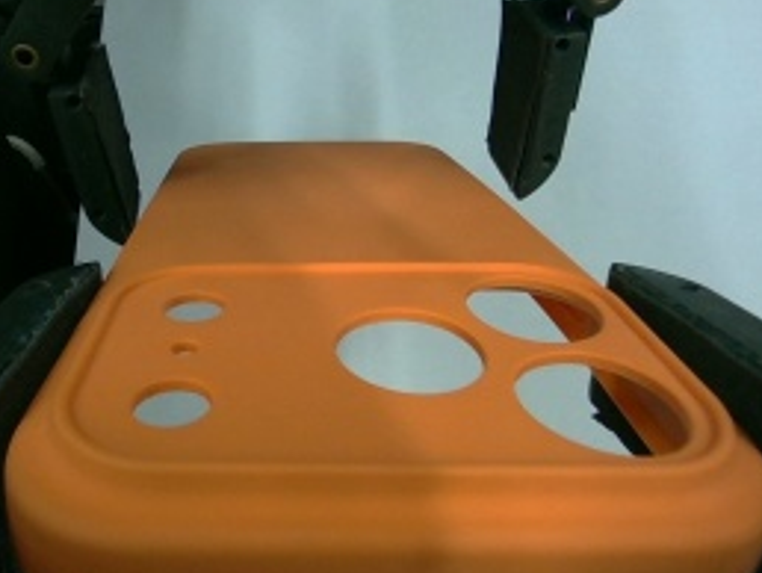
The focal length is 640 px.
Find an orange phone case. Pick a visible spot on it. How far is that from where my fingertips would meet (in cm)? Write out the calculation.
Where the fingertips would meet: pixel (344, 308), depth ≈ 11.2 cm
Orange phone case: pixel (329, 491), depth ≈ 5.5 cm
Forward = object depth - fingertip depth = 5.5 - 11.2 = -5.7 cm
Right of the fingertips ≈ -0.6 cm
Down from the fingertips ≈ 1.2 cm
Total distance = √(forward² + right² + down²) = √((-5.7)² + (-0.6)² + 1.2²) = 5.9 cm
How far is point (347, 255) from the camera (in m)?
0.094
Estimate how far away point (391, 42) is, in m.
0.265
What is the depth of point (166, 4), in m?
0.265
